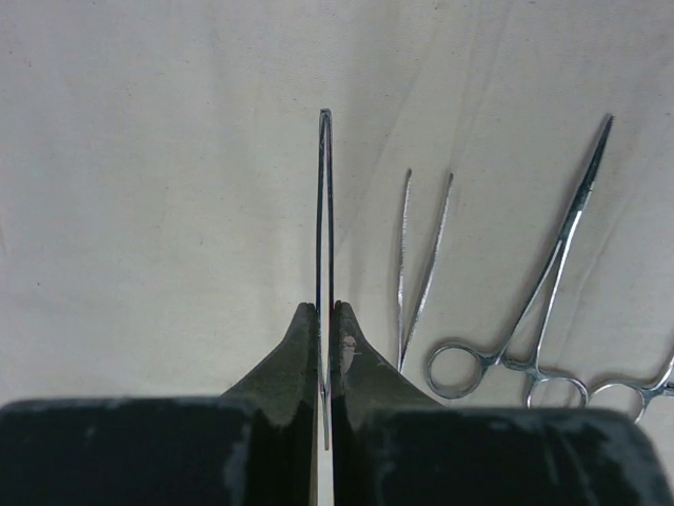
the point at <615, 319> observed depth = 7 in
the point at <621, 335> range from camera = 7 in
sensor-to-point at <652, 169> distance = 6 in
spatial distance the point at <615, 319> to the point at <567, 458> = 7 in
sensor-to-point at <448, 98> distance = 6 in
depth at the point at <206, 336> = 8 in
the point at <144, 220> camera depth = 7 in
